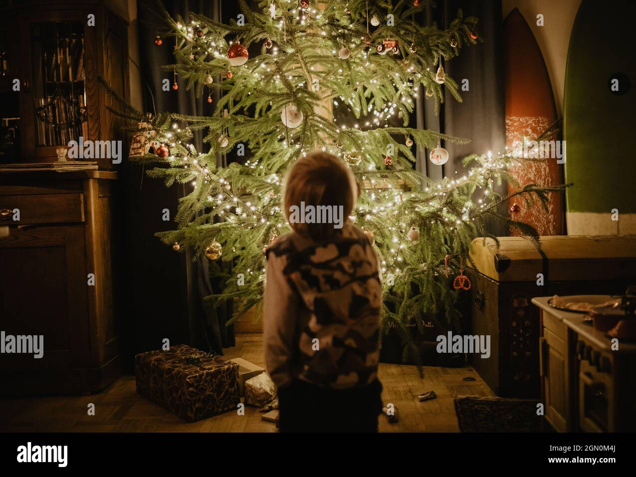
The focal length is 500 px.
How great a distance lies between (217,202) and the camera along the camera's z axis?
8.70 ft

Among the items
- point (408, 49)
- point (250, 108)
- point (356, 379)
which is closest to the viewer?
point (356, 379)

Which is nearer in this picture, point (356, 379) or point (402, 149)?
point (356, 379)

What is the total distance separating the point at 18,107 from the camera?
3.09 m

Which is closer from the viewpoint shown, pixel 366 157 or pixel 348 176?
pixel 348 176

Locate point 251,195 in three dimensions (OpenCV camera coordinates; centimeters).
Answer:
(-35, -23, 267)

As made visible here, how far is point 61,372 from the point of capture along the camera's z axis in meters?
2.73

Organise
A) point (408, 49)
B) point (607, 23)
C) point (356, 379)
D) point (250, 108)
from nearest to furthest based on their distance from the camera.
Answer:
point (356, 379) → point (408, 49) → point (607, 23) → point (250, 108)

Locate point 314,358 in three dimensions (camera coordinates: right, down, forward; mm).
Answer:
(-9, 298, 1249)

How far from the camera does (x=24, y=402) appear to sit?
105 inches

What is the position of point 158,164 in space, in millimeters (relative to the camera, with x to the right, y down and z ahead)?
(-949, -442, 2997)

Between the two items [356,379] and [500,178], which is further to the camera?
[500,178]

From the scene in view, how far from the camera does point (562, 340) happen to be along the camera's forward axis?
1774 mm

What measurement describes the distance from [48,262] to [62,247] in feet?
0.35

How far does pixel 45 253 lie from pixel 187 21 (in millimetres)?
1698

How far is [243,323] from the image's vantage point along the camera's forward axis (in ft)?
12.2

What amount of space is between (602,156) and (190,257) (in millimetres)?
2526

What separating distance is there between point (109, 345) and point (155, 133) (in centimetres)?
125

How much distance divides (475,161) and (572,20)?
1.05 metres

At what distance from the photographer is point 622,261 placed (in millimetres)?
2407

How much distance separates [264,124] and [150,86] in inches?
49.1

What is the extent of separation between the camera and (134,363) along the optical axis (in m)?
3.05

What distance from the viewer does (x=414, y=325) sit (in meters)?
3.07
